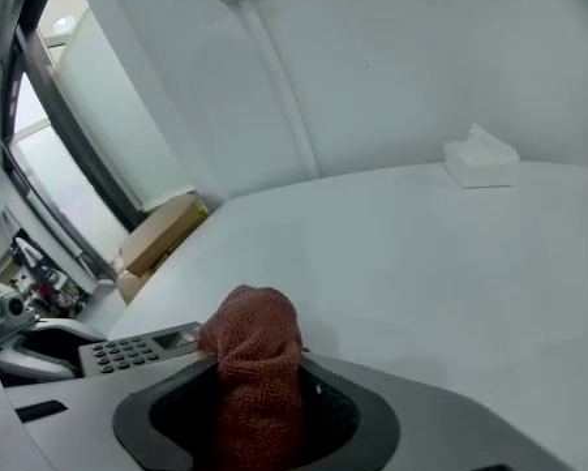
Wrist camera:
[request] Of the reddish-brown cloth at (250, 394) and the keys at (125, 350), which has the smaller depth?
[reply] The reddish-brown cloth
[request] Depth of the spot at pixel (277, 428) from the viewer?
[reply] 59 millimetres
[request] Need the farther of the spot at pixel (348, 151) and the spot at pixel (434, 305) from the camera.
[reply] The spot at pixel (348, 151)
